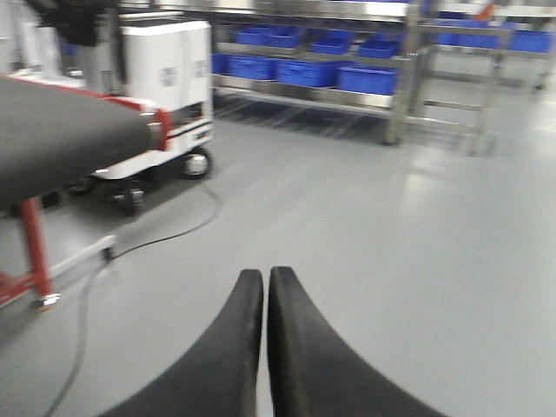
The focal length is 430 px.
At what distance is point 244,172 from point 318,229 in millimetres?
763

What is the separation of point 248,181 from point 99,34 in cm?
105.6

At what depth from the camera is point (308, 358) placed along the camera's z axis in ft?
0.25

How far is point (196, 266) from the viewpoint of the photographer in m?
1.71

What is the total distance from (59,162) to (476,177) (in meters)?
2.40

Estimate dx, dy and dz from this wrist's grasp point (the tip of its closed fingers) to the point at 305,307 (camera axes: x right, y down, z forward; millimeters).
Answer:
(8, -4, -26)

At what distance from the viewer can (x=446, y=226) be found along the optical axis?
202.5 centimetres

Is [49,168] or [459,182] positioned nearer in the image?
[49,168]

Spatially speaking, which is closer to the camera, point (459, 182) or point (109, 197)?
point (109, 197)

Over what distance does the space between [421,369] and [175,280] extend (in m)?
0.89

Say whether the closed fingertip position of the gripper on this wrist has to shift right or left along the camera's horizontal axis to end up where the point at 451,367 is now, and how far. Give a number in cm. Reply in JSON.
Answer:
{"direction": "right", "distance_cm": 53.5}

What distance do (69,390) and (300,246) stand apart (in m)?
0.99

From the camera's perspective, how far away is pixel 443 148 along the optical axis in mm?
2992

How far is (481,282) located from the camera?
1647 millimetres

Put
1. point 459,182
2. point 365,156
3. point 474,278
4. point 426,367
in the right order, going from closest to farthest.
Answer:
point 426,367 → point 474,278 → point 459,182 → point 365,156

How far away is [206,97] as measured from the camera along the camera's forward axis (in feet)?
7.60

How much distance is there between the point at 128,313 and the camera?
146.5cm

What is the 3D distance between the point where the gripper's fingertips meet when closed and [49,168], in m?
0.69

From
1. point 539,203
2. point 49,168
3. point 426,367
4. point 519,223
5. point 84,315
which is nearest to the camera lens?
point 49,168

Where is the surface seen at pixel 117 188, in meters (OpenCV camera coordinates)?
(-0.712, -0.004, 2.038)

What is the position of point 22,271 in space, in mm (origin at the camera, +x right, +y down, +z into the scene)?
(-960, 322, 1692)

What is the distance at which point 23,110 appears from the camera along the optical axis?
0.82 m

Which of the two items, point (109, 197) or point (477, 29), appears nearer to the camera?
point (109, 197)

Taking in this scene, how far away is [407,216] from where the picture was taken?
2.10 m

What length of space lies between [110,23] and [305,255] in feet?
4.12

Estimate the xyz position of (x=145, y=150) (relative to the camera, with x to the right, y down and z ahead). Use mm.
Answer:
(-258, -80, 902)

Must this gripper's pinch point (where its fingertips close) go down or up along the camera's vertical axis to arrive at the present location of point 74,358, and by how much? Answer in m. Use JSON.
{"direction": "down", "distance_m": 0.472}
